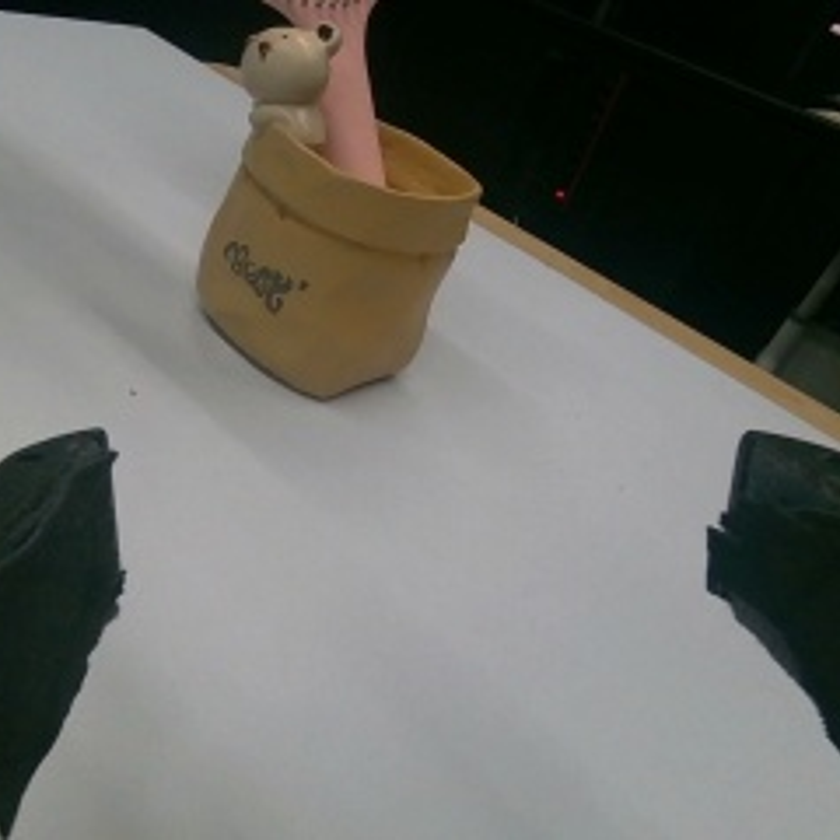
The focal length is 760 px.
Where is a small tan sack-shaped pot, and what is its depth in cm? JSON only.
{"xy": [330, 250], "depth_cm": 23.1}
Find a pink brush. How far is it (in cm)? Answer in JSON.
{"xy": [351, 148], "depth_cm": 25.0}
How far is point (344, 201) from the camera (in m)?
0.22
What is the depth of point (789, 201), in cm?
145.4
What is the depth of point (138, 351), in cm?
25.2
